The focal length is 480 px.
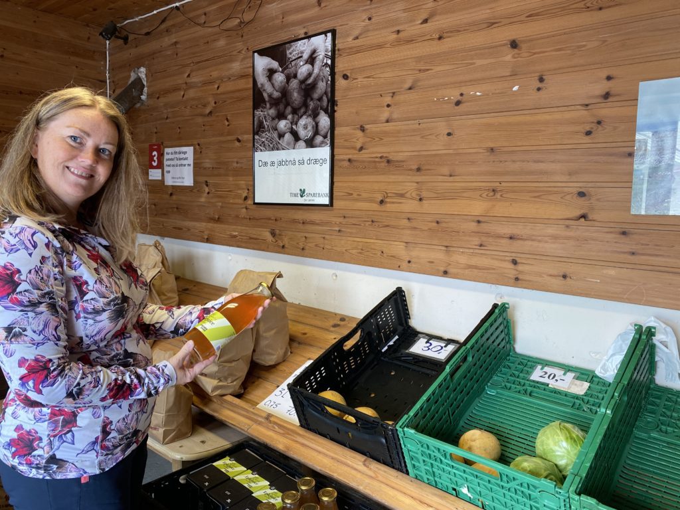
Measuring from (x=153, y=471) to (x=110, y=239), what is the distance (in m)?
1.94

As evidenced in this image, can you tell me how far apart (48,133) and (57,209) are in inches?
6.7

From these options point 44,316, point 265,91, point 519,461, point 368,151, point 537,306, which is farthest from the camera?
point 265,91

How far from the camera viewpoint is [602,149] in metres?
1.51

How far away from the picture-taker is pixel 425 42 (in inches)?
74.2

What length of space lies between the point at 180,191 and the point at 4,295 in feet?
7.49

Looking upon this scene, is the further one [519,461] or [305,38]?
[305,38]

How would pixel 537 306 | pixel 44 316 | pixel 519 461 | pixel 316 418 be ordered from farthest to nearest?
pixel 537 306 > pixel 316 418 > pixel 519 461 > pixel 44 316

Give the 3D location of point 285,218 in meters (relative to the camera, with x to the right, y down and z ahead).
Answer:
(-0.28, -0.19, 2.49)

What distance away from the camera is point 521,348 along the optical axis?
1.78m

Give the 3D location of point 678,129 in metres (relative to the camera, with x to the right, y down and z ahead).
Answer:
(0.98, -0.36, 1.39)

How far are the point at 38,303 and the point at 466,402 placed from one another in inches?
45.8

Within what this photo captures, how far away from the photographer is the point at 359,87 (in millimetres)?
2105

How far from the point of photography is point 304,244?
7.93ft

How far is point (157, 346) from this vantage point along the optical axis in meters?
2.03

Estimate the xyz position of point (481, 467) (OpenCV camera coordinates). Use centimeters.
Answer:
(34, 52, 117)

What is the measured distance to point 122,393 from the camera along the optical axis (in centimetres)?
105

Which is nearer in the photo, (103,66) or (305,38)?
(305,38)

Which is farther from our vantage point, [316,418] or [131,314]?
[316,418]

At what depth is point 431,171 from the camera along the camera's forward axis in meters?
1.91

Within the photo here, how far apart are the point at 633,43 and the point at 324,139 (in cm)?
126

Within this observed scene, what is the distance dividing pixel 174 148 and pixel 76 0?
110cm

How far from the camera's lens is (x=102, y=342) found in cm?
111
